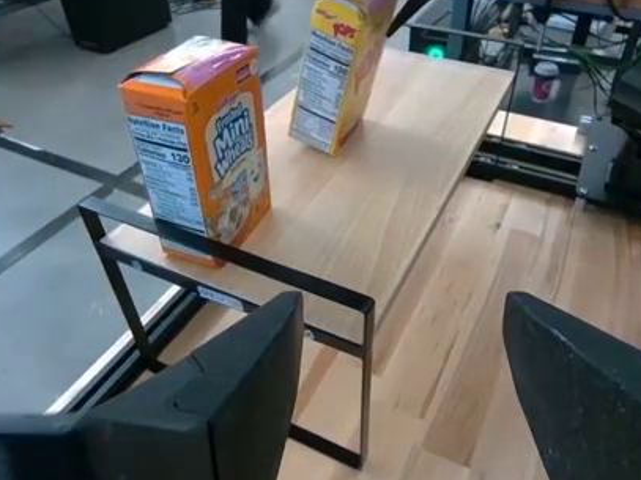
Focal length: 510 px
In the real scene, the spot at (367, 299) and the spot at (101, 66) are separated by 128.4 inches, point to point.
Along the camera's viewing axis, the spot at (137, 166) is 88.9 inches out.
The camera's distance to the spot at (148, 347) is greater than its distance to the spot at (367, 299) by 7.0 inches.
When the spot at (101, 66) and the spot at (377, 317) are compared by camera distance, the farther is the spot at (101, 66).
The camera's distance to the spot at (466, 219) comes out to 23.0 inches.
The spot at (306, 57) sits 14.9 inches from the camera.
